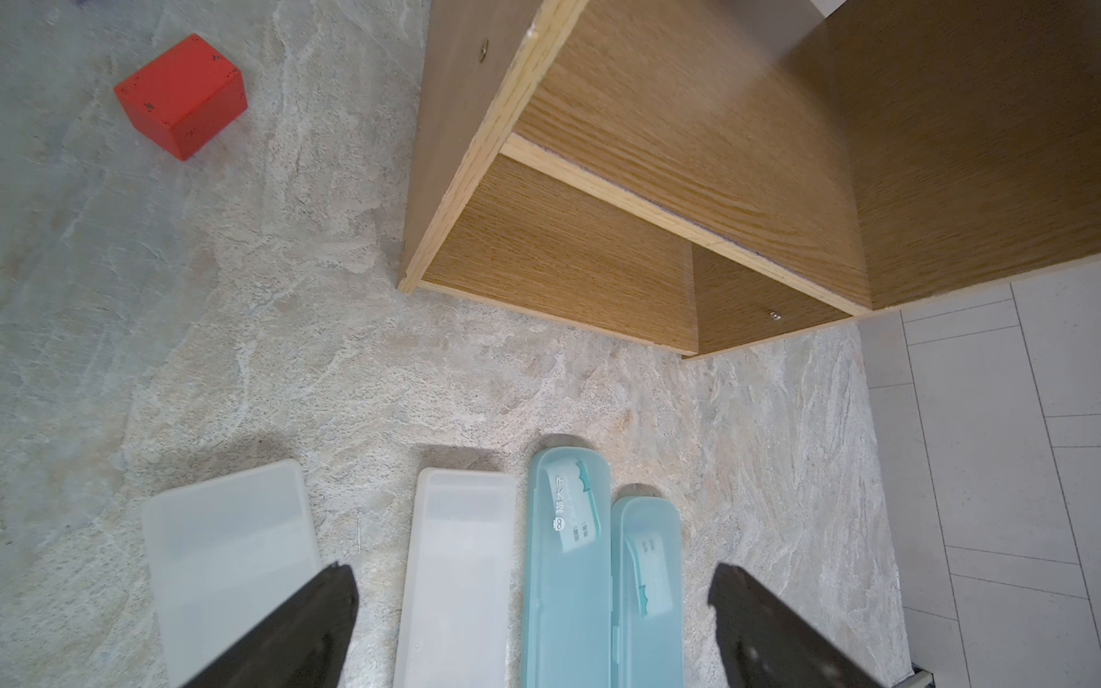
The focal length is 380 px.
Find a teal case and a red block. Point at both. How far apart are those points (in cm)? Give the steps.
Teal case: at (567, 571), depth ≈ 29.8 cm
Red block: at (181, 96), depth ≈ 21.5 cm
Gap across the image ≈ 36.7 cm
Depth gap = 29.8 - 21.5 = 8.3 cm
Distance = √(gap across the image² + depth gap²) = √(36.7² + 8.3²) = 37.6 cm
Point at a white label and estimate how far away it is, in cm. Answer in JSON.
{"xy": [644, 543], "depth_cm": 33.8}
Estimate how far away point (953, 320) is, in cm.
59.3
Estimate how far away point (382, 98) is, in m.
0.304
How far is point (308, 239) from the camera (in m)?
0.260
